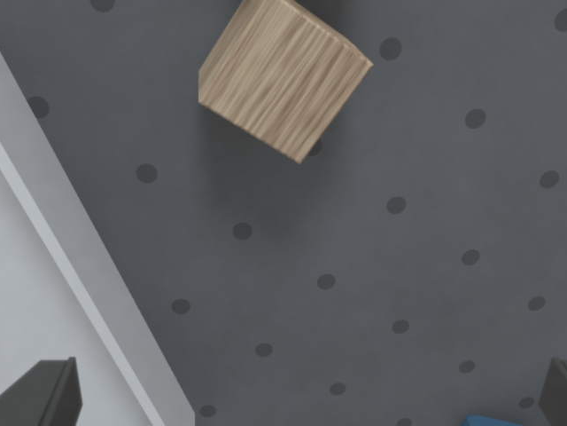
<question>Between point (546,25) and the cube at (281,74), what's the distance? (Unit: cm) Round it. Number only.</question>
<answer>11</answer>
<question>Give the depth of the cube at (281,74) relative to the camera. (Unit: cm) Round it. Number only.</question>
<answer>18</answer>
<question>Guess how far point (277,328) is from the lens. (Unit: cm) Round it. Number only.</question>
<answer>27</answer>
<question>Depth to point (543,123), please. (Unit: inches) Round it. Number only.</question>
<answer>10</answer>
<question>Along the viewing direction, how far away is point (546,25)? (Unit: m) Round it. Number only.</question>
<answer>0.22</answer>
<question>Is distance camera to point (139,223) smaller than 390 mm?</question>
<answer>Yep.</answer>
